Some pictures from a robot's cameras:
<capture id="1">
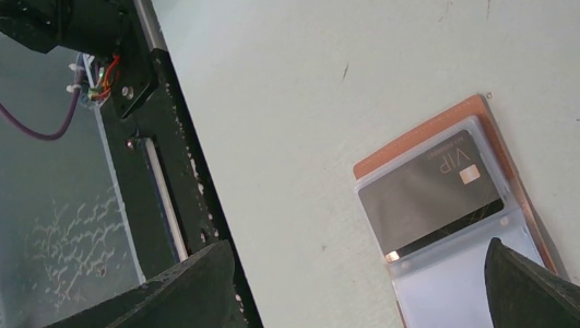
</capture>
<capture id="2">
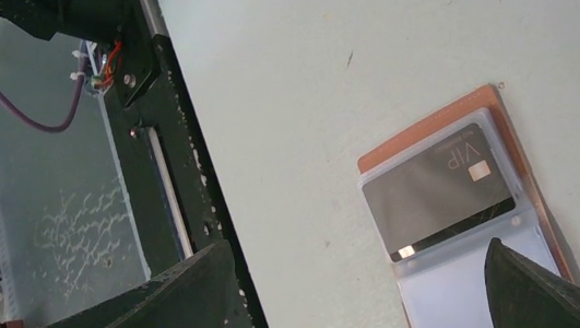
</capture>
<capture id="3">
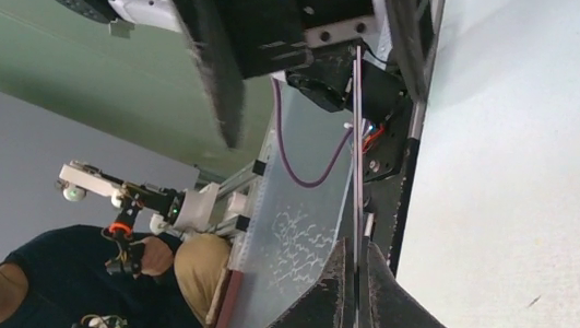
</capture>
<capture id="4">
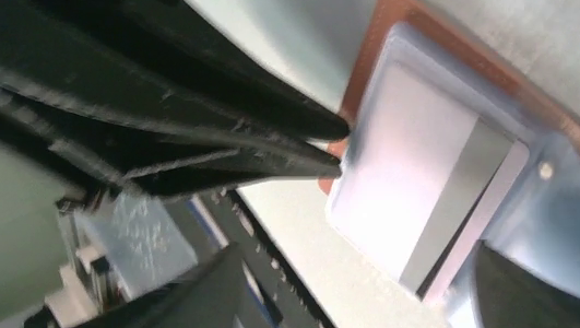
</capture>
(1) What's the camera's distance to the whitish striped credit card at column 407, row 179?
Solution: 16.4 cm.
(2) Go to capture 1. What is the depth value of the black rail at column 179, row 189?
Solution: 48.2 cm.
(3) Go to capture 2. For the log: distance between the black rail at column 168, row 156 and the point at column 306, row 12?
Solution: 20.8 cm.
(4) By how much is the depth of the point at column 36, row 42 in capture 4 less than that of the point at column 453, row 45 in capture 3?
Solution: 39.3 cm.
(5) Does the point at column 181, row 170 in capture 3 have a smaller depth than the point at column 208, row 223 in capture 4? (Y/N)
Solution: N.
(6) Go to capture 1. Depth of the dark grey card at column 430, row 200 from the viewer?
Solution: 28.4 cm.
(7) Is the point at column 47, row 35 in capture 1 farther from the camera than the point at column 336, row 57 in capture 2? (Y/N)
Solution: Y.
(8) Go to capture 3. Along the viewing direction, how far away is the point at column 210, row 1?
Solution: 22.6 cm.
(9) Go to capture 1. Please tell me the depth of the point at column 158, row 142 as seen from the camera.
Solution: 51.5 cm.
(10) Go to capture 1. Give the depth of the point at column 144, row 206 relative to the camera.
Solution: 51.4 cm.
